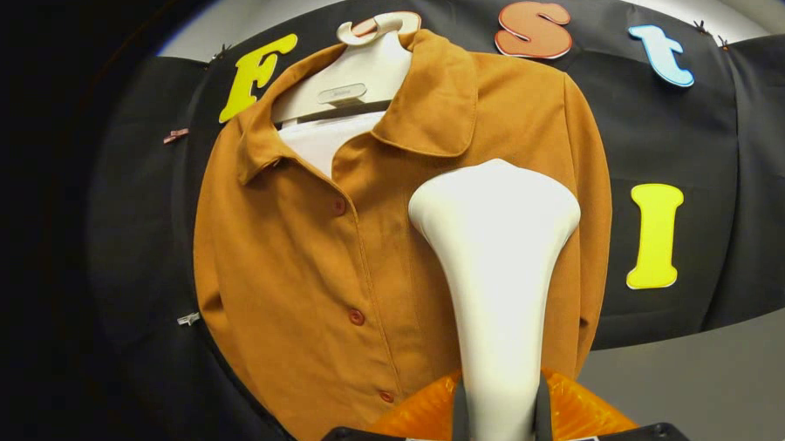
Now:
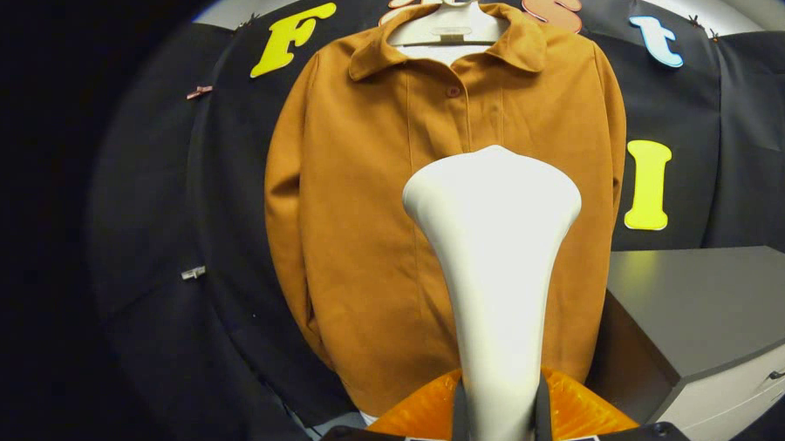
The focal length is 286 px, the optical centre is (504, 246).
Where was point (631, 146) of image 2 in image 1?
[635, 193]
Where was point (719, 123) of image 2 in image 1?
[736, 150]
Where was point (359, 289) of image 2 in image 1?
[301, 410]
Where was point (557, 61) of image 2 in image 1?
[494, 127]
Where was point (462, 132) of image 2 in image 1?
[356, 266]
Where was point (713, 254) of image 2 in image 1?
[721, 348]
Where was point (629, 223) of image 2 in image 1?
[631, 283]
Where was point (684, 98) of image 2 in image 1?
[696, 123]
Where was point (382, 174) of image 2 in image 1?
[286, 312]
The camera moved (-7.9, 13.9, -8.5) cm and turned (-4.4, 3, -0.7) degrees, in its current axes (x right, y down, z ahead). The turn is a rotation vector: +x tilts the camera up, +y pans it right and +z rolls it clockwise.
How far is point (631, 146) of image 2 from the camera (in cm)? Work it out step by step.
In image 1: (635, 193)
Lens distortion: too large to triangulate
Depth by eye ≈ 75.8 cm
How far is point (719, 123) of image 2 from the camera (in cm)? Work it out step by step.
In image 1: (736, 150)
Lens distortion: too large to triangulate
Depth by eye ≈ 75.7 cm
